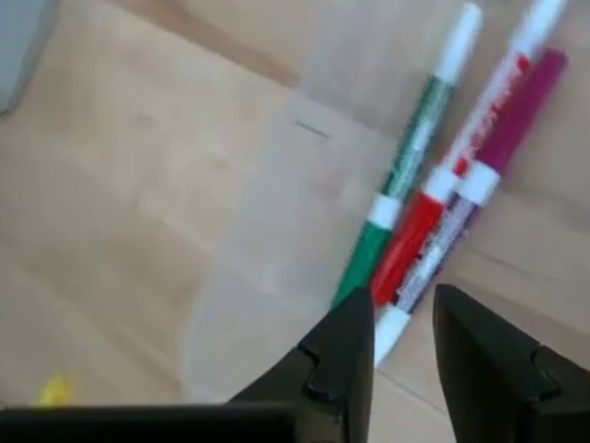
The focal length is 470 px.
### How far from the green marker at [396, 193] is the spot at pixel [25, 316]? Reply in plain English.
Roughly 0.241 m.

### Compare the spot at pixel [414, 403] with the spot at pixel [587, 194]: which one is closer to the camera? Reply in plain English.
The spot at pixel [587, 194] is nearer the lens.

### What distance is the green marker at [396, 193] from the camera at? Reply in plain English.
About 0.173 m from the camera.

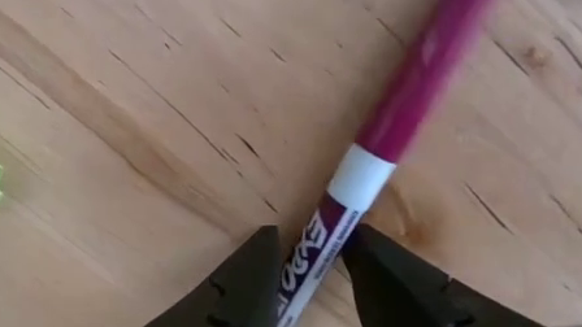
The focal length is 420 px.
### How far from the spot at pixel [337, 84] is the spot at pixel [294, 270]? Reply in plain English.
Roughly 0.044 m.

### What distance is the spot at pixel [238, 257] from the camera at? Reply in plain English.
About 0.082 m from the camera.

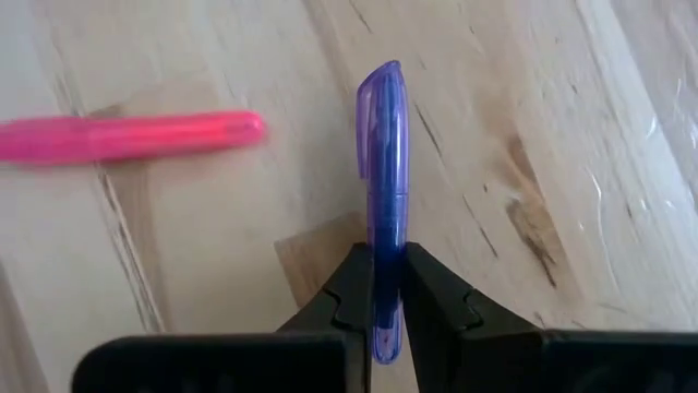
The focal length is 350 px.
### How far from the pink marker at [119, 138] is the purple marker at [382, 165]? Reply in plain English.
Roughly 0.083 m.

### What distance is the cap at [380, 87] from the camera at? Reply in plain English.
About 0.094 m from the camera.

